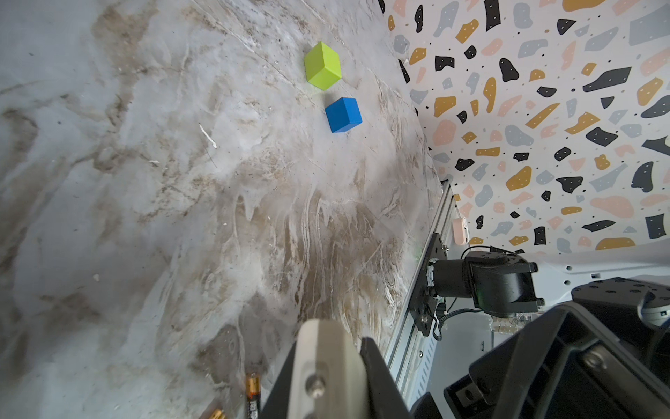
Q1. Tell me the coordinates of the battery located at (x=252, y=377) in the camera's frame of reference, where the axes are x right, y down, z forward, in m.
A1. (-0.059, 0.112, 0.179)

